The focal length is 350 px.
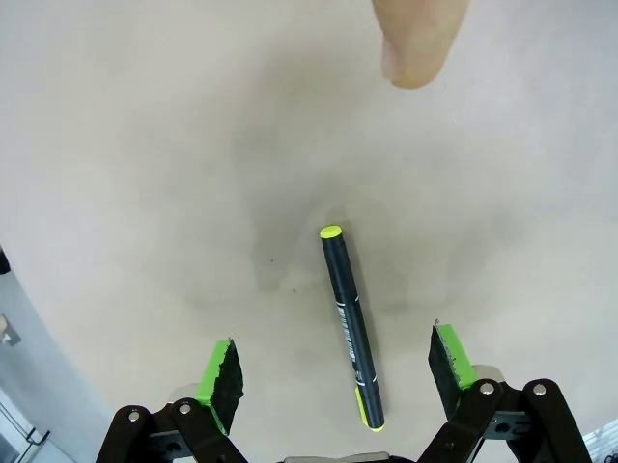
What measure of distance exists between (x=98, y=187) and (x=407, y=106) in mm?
151

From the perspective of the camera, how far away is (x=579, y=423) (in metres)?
0.184

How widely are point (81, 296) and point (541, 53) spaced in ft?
0.910

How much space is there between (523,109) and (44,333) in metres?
2.306

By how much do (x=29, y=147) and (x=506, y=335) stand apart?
287 mm

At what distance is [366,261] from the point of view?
0.500 ft

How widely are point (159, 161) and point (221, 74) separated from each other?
0.159 ft

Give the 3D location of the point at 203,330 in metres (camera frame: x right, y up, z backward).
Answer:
(-0.057, -0.052, -0.181)

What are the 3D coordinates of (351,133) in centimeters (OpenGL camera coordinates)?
(1.7, 4.0, -13.2)

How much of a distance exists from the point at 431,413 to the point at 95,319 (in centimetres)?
22.1

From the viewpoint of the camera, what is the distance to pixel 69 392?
5.975ft

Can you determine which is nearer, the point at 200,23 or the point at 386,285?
the point at 200,23

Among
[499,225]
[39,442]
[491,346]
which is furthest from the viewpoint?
[39,442]

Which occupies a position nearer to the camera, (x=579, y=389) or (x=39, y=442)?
(x=579, y=389)

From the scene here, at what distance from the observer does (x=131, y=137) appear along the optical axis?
14.4 centimetres

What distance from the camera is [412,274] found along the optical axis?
5.98 inches

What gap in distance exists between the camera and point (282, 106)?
131 mm

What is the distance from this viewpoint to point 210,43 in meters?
0.124

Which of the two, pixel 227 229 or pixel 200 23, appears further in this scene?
pixel 227 229

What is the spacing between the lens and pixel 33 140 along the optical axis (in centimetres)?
15.1

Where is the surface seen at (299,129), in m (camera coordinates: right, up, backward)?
(-0.003, 0.042, -0.134)

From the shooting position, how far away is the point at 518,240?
0.139 m

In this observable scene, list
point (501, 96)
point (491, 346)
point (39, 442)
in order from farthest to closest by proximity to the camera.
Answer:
point (39, 442), point (491, 346), point (501, 96)
